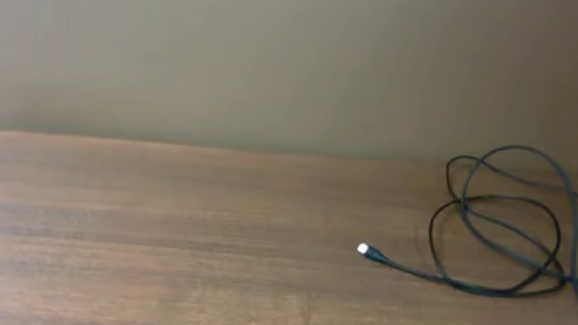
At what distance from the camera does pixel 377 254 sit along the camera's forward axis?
42.7 cm

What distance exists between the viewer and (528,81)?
62.0 cm

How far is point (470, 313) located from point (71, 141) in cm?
51.0

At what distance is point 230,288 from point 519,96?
49.2 cm

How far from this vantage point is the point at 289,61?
0.587 m

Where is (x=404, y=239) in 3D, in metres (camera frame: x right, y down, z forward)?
(0.119, 0.079, 0.458)

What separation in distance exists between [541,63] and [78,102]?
62.2cm

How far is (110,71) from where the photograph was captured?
0.577 meters

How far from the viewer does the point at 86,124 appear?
60.4cm

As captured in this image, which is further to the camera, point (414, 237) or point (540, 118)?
point (540, 118)

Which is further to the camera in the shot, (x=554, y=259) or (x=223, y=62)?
(x=223, y=62)

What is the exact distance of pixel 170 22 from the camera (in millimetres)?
557

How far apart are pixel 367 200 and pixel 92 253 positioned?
0.304m

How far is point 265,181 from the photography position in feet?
1.770

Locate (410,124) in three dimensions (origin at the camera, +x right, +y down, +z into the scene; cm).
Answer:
(17.0, -5.3, 63.6)

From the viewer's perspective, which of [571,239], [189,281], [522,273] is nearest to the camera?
[189,281]

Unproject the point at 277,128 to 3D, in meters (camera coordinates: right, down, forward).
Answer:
(-0.017, -0.047, 0.626)

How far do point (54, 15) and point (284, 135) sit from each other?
32.8 cm

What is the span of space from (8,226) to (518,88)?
63.7 centimetres

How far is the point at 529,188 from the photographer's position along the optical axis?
0.603m

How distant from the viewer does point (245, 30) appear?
567 mm

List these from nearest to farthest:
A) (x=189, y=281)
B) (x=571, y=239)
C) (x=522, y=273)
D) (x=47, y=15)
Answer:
(x=189, y=281) < (x=522, y=273) < (x=571, y=239) < (x=47, y=15)
